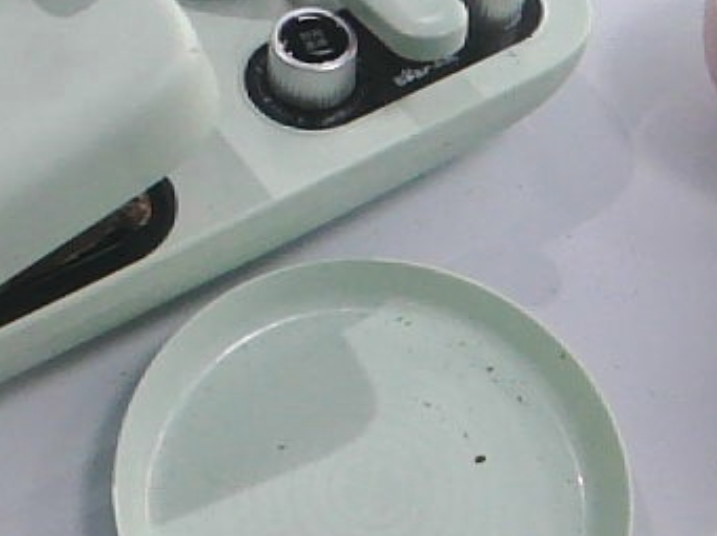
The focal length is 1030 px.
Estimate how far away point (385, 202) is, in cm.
45.1
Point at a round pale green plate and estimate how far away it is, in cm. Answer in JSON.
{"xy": [345, 417], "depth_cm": 39.4}
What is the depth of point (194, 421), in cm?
38.8
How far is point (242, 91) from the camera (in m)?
0.396
